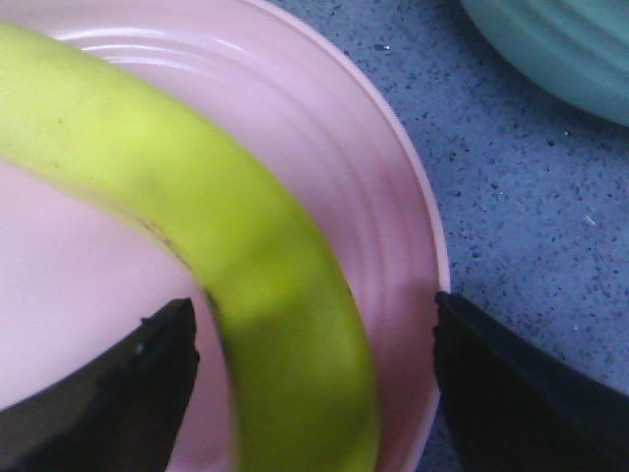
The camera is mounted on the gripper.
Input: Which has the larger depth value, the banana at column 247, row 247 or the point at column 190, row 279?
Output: point at column 190, row 279
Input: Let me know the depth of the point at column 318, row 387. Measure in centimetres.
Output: 11.4
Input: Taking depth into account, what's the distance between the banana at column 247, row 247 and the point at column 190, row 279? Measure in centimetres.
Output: 4.5
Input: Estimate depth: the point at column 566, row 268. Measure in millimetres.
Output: 170
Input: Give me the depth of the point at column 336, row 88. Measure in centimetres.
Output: 16.4
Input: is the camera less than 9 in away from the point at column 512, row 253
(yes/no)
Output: Yes
